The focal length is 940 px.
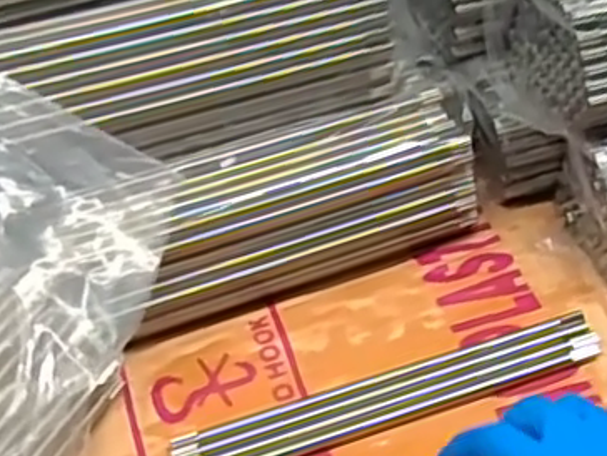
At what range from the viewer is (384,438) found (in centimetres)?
47.2

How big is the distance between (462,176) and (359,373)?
0.13 metres

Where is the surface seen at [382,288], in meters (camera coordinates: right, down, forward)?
(0.046, 0.035, 0.542)

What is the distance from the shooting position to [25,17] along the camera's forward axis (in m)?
0.52

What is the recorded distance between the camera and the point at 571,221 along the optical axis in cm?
56.7

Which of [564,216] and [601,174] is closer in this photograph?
[601,174]

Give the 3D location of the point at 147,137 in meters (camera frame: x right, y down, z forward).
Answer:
(-0.086, -0.049, 0.544)

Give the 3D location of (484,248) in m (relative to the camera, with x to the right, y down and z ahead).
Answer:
(0.110, 0.012, 0.569)

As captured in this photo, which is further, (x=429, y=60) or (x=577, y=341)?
(x=429, y=60)

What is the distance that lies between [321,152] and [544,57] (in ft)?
0.44

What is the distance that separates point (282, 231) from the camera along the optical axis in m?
0.52

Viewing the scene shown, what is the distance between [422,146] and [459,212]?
0.176ft

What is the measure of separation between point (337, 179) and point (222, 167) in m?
0.06

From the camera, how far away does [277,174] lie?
0.51 m

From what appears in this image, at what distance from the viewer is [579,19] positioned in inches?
19.18

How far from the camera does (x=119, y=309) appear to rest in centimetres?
43.9

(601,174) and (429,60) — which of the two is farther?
(429,60)

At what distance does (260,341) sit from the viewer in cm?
51.9

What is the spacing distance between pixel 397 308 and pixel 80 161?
0.620ft

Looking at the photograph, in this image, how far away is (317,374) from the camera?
0.51 m

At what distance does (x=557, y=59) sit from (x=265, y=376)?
0.758ft
